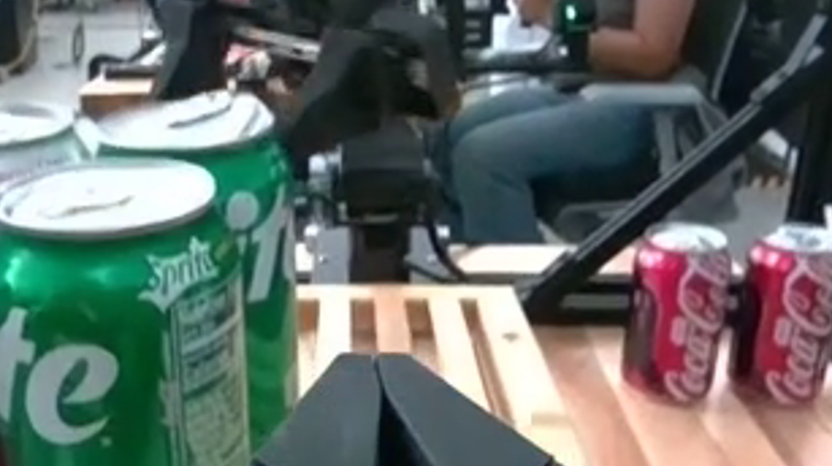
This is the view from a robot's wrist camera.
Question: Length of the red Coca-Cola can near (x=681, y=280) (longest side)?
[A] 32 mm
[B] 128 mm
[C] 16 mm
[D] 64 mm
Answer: B

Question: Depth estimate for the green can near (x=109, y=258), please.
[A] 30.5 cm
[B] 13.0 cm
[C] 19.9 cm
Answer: C

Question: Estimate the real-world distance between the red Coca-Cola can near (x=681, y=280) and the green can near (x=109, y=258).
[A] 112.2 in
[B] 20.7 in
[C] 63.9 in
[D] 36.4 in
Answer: B

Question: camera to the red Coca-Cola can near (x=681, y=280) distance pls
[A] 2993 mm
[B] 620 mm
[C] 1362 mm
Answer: B

